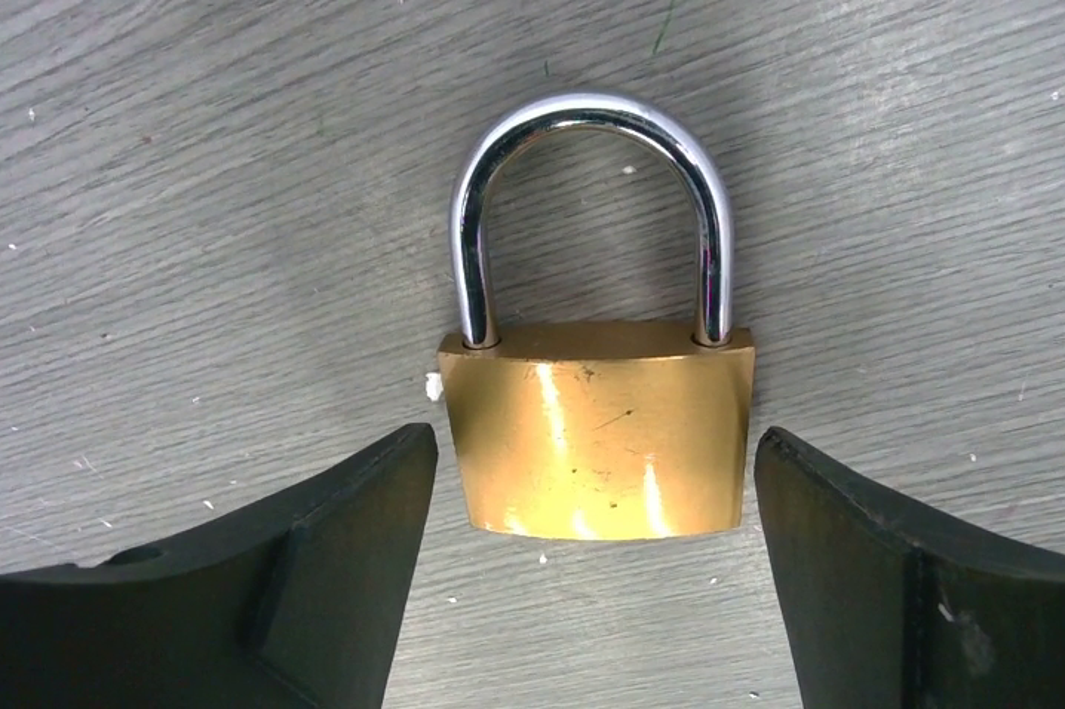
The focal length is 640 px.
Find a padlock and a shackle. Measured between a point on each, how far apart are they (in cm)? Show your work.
Padlock: pixel (599, 407), depth ≈ 13.1 cm
Shackle: pixel (604, 111), depth ≈ 11.3 cm
Difference in the image plane ≈ 5.3 cm
Depth difference = 13.1 - 11.3 = 1.8 cm
Distance = √(difference in the image plane² + depth difference²) = √(5.3² + 1.8²) = 5.6 cm
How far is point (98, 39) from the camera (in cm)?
11.8
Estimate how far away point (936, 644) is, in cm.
6.9
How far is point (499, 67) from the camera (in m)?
0.118
